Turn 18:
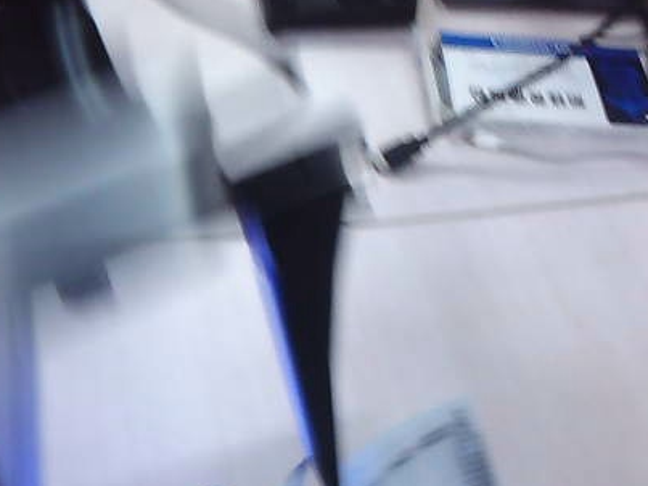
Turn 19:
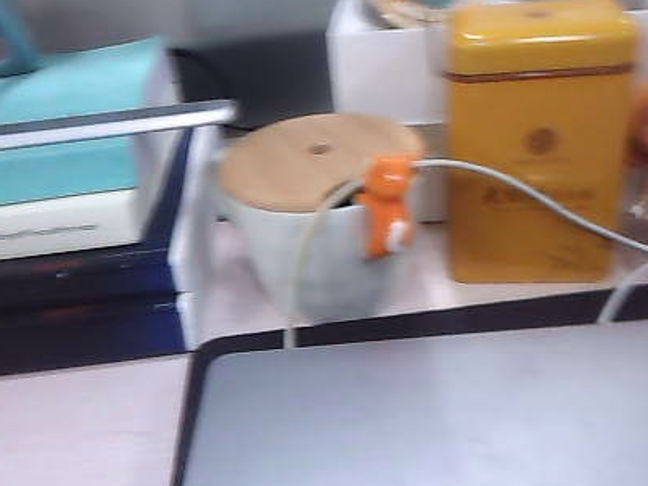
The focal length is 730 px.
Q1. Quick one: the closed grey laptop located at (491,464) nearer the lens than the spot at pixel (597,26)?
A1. yep

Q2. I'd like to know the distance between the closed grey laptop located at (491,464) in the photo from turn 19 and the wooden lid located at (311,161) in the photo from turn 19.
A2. 169mm

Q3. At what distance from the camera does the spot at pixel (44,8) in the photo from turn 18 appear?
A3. 170mm

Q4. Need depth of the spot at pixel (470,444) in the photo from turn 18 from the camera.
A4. 461mm

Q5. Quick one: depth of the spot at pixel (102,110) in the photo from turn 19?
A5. 396mm

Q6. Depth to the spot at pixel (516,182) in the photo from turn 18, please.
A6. 583mm

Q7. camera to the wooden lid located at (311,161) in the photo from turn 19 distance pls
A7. 361mm

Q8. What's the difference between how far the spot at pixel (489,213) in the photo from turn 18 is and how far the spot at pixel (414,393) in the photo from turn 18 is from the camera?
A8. 89mm

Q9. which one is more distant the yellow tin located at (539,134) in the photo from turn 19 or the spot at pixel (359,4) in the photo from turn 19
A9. the spot at pixel (359,4) in the photo from turn 19

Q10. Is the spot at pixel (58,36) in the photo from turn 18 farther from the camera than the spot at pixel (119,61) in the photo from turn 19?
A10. nope

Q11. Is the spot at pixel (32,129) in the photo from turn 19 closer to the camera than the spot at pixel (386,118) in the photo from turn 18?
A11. yep

